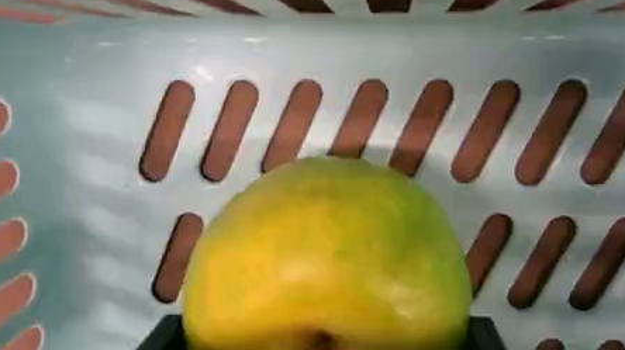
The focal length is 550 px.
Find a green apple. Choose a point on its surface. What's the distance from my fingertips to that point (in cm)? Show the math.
Where the fingertips would meet: at (331, 332), depth ~ 15.6 cm
Green apple: at (327, 304), depth ~ 12.0 cm
Forward = object depth - fingertip depth = 12.0 - 15.6 = -3.6 cm
Right of the fingertips ~ 0.1 cm
Down from the fingertips ~ -1.8 cm
Total distance = sqrt(forward**2 + right**2 + down**2) = sqrt((-3.6)**2 + 0.1**2 + (-1.8)**2) = 4.0 cm
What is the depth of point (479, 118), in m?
0.18
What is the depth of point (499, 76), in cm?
17.9
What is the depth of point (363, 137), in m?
0.19
